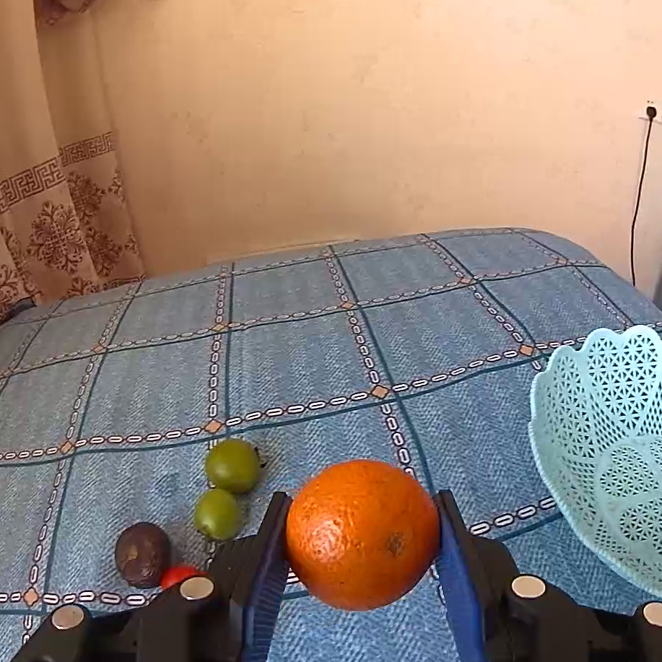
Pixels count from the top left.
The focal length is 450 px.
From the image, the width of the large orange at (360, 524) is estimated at 36 mm.
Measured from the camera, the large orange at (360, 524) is 93 mm away.
